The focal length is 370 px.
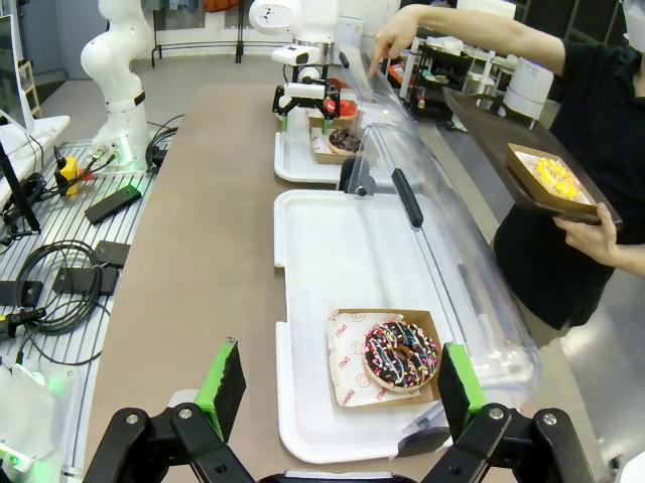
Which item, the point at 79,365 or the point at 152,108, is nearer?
the point at 79,365

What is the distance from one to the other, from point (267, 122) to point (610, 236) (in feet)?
2.58

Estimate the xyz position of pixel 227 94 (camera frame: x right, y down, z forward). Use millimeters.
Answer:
(-283, -459, 987)

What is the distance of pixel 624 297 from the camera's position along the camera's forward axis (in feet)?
6.01

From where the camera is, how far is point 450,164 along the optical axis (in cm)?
263.2

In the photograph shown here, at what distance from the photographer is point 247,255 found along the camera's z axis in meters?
0.56

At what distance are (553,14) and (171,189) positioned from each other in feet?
16.24

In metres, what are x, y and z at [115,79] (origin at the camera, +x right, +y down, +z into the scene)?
(-0.513, -0.419, 0.732)

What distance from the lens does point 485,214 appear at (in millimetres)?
2225

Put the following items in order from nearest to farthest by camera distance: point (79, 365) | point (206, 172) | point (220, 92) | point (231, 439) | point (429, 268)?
point (429, 268) → point (231, 439) → point (79, 365) → point (206, 172) → point (220, 92)

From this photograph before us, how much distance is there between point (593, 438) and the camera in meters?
1.18

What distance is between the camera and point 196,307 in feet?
1.59

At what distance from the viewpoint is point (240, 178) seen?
2.289ft

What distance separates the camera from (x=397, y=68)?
326.6 cm

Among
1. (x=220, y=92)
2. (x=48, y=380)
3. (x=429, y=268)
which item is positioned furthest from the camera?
(x=220, y=92)

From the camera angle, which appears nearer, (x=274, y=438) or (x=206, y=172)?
(x=274, y=438)

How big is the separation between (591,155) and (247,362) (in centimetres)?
68.0

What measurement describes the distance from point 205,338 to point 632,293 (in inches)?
106.90

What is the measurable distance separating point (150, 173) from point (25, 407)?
70.4 centimetres

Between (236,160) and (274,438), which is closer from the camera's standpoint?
(274,438)

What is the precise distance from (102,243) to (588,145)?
1.02m

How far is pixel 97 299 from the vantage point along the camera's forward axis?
62.4cm

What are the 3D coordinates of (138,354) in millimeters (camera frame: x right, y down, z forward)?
(-241, 138, 421)
